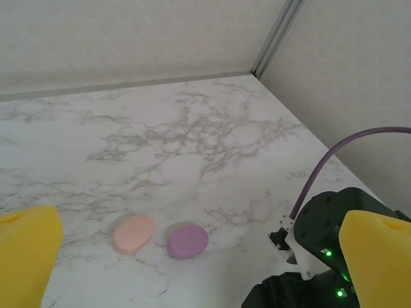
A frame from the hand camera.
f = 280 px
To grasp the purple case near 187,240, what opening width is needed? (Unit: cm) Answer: It's about 4.3 centimeters across.
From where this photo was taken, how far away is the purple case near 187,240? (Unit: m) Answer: Estimated at 0.390 meters.
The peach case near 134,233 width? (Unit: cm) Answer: Looks like 4.2 centimeters.
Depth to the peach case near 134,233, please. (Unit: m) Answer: The camera is 0.374 meters from the peach case near 134,233.
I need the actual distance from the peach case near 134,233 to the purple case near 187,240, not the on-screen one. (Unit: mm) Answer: 75 millimeters or so.
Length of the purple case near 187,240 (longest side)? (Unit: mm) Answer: close to 62 millimeters
